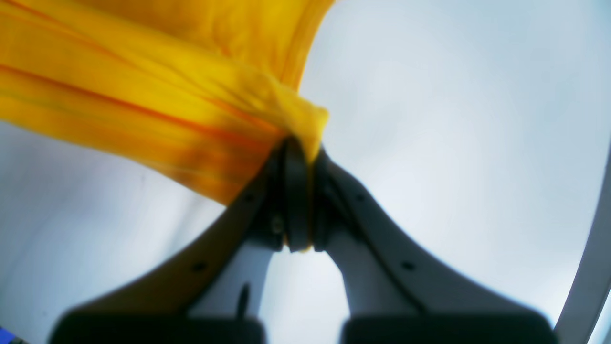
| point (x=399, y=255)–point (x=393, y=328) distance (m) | 0.025 |
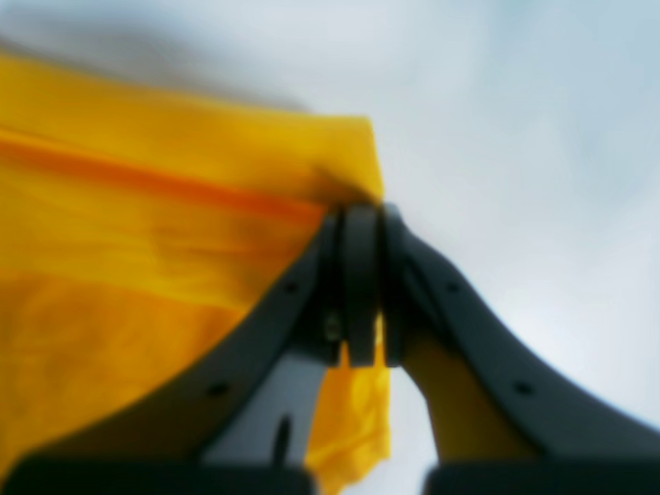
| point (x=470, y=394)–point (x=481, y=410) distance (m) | 0.004 |
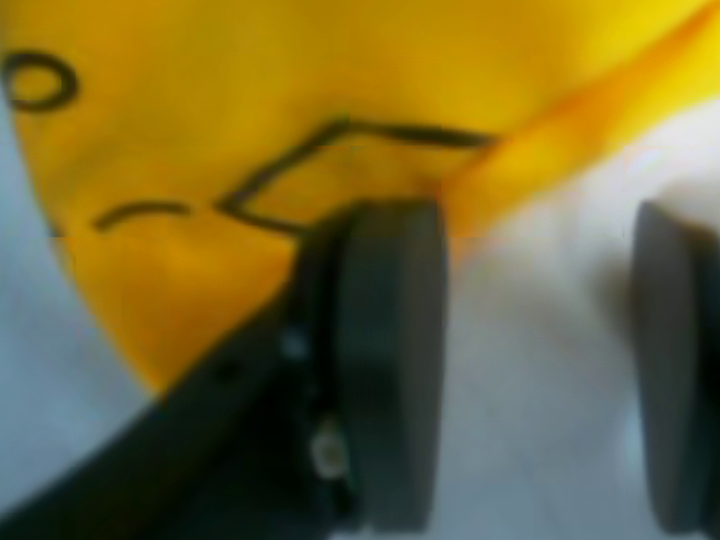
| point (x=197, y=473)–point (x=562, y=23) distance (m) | 0.084 |
